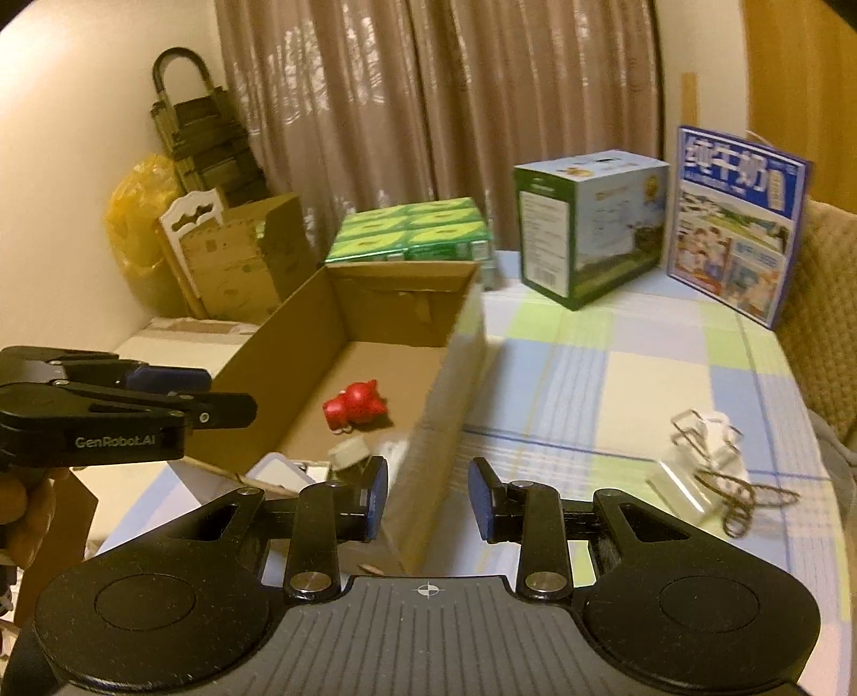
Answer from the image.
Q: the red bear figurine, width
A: 1.7 inches.
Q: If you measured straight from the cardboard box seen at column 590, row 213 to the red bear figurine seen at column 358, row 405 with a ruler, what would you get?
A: 15.5 inches.
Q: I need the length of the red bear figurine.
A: 2.6 inches.
